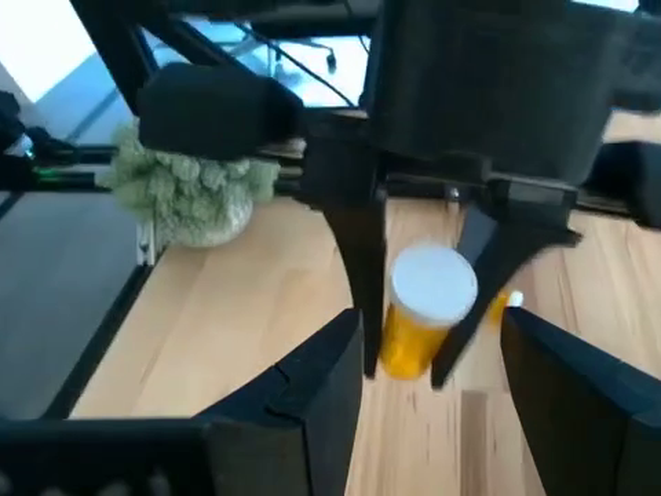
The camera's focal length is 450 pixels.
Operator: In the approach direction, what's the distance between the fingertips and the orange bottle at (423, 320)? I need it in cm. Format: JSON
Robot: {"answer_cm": 1.6}
